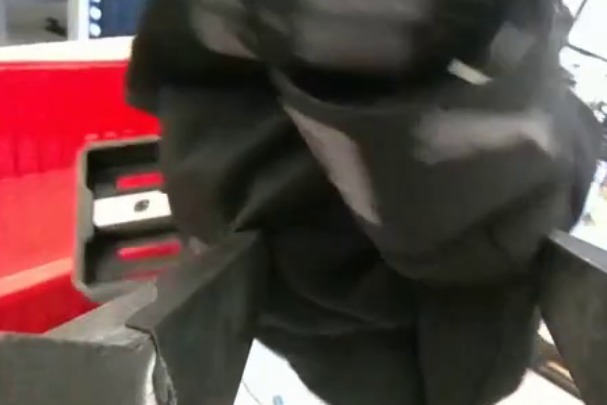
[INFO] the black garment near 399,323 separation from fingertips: 0.7 in.
